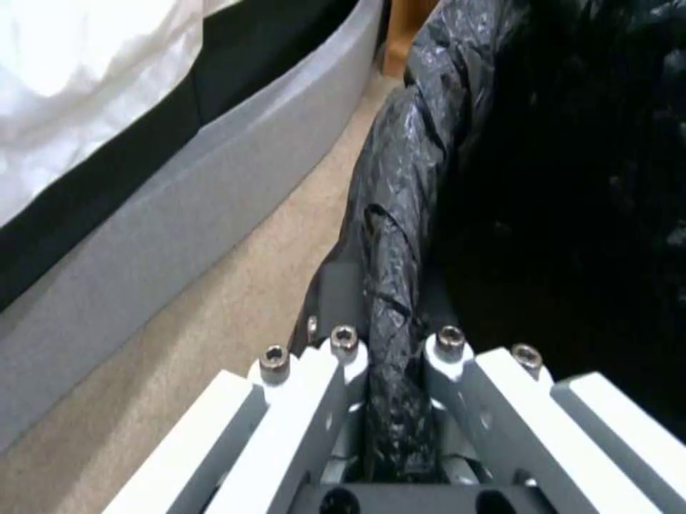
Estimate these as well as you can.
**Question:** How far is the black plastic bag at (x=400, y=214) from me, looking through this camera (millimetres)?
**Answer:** 118

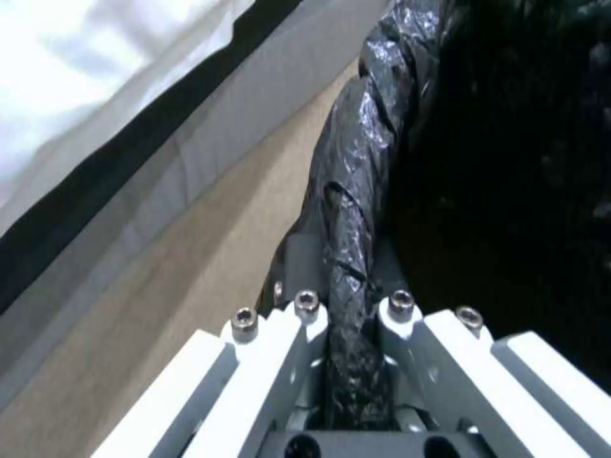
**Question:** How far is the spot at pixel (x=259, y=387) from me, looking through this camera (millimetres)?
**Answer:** 70

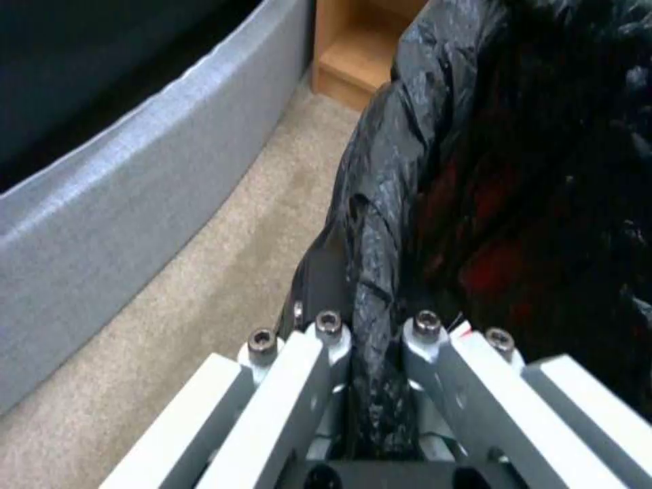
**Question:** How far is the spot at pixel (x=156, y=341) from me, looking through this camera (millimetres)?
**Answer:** 471

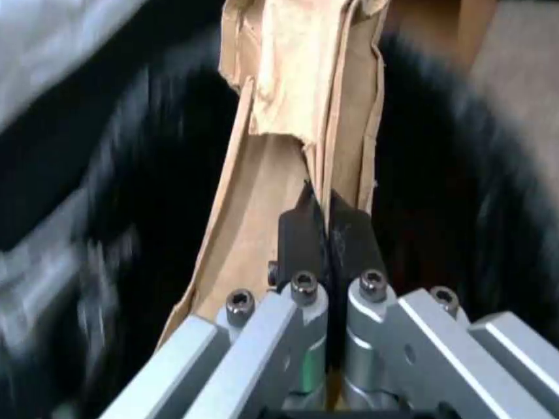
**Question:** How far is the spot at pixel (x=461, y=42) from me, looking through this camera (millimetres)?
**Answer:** 623

